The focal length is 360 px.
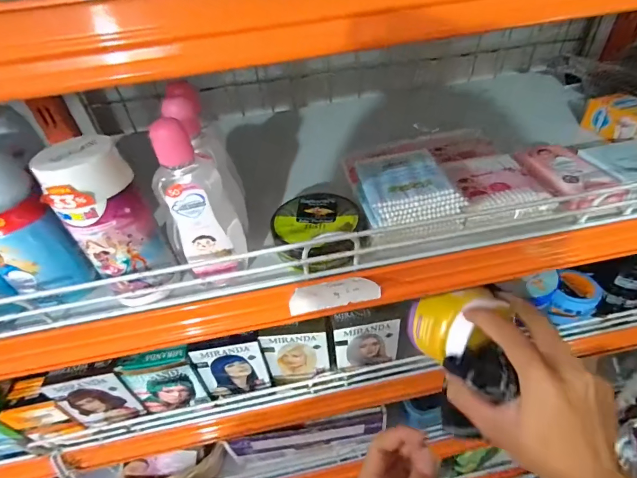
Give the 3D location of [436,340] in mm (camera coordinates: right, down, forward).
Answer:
(106, 91, 327)

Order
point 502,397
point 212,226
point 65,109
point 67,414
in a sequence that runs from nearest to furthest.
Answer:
1. point 212,226
2. point 502,397
3. point 67,414
4. point 65,109

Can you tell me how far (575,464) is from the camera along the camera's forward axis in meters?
0.264

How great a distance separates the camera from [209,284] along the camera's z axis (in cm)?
29.2

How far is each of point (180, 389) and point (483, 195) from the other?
0.348 metres

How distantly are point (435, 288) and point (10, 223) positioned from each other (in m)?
0.318

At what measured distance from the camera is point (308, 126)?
481 mm

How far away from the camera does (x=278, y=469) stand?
537 mm

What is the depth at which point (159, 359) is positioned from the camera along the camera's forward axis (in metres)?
0.346

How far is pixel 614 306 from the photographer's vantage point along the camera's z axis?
433 millimetres

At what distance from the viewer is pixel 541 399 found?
0.261m

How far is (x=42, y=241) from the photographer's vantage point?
0.830ft

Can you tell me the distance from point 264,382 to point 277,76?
17.92 inches

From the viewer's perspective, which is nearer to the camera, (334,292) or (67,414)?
(334,292)

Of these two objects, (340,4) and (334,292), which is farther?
(334,292)

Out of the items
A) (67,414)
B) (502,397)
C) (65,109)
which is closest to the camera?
(502,397)

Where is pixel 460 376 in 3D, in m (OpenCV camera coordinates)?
(0.120, 0.116, 0.306)

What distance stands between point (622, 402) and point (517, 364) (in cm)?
40.8

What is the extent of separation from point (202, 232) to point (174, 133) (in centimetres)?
6.9

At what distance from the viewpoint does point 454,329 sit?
316mm

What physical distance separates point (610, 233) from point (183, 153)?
35.9 cm

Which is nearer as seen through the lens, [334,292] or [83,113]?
[334,292]

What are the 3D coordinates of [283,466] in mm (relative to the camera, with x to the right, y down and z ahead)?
(-52, 337, 537)
